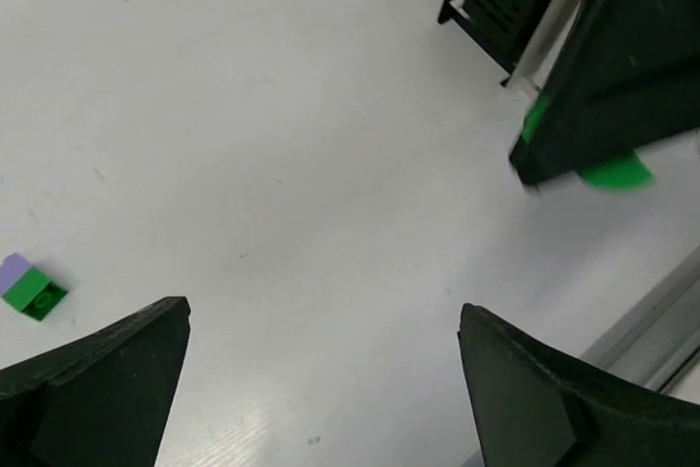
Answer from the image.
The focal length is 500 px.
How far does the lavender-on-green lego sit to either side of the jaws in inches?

9.1 in to the left, roughly.

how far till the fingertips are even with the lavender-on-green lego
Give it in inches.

Looks like 5.2 in.

